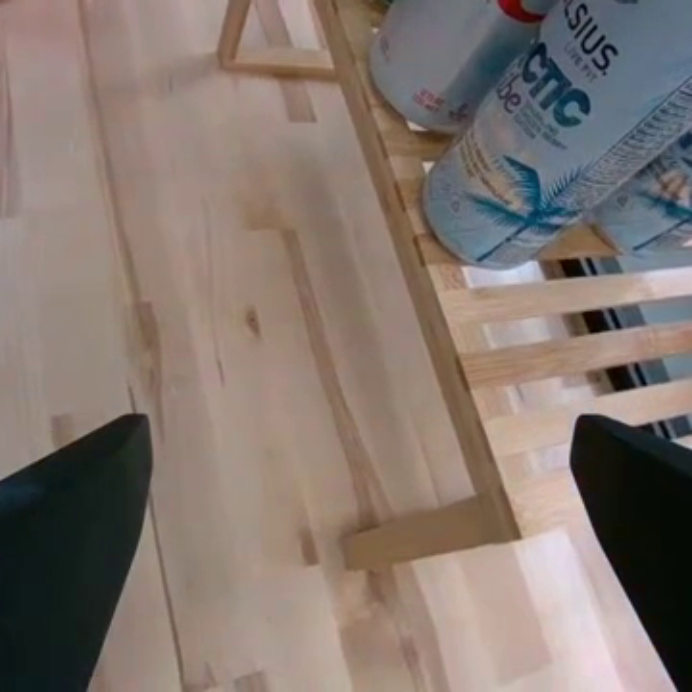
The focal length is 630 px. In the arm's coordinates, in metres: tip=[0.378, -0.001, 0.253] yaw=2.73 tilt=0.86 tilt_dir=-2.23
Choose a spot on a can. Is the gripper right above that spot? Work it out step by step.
Can: at (633, 66)
Spot straight below the gripper: (203, 584)
Offset right in the picture ≈ 0.074 m
Offset up in the picture ≈ 0.109 m
Picture right, in the arm's axes = (cos(yaw), sin(yaw)) = (cos(2.73), sin(2.73)) = (-0.916, 0.400)
Picture up, in the arm's axes = (-sin(yaw), cos(yaw)) = (-0.400, -0.916)
Move = offset right × picture right + offset up × picture up = 0.074 × (-0.916, 0.400) + 0.109 × (-0.400, -0.916) = (-0.111, -0.070) m
Target = tip + move = (0.378, -0.001) + (-0.111, -0.070) = (0.267, -0.071) m
Length of the move = √((-0.111)² + (-0.070)²) = 0.131 m
Lined up (within 0.02 m)? 0.131 ≥ 0.02, so no
